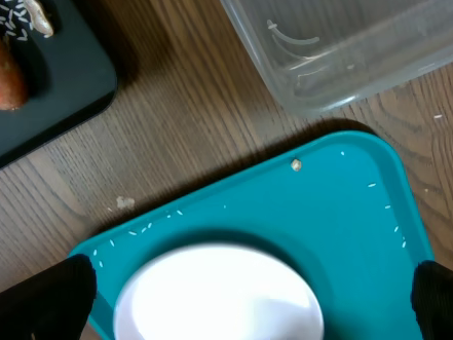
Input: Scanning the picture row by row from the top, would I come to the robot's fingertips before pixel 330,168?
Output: No.
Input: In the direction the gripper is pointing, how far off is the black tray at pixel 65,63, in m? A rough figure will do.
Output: Approx. 0.17 meters.
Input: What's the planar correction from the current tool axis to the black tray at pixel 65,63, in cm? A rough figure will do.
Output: 14 centimeters to the left / 3 centimeters up.
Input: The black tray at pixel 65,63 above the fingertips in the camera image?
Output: Yes.
